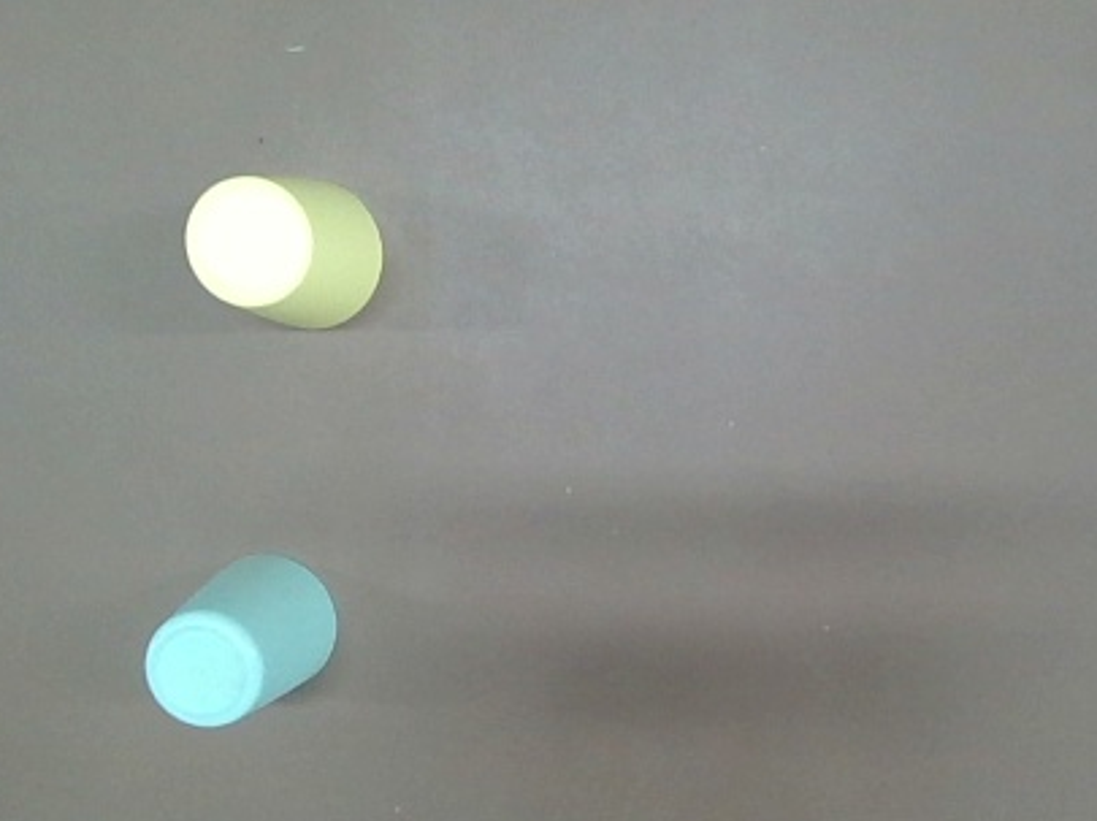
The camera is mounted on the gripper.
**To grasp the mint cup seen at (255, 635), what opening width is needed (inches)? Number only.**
2.5

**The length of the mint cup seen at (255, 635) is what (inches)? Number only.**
3.9

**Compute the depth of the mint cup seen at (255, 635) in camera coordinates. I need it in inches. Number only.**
19.3

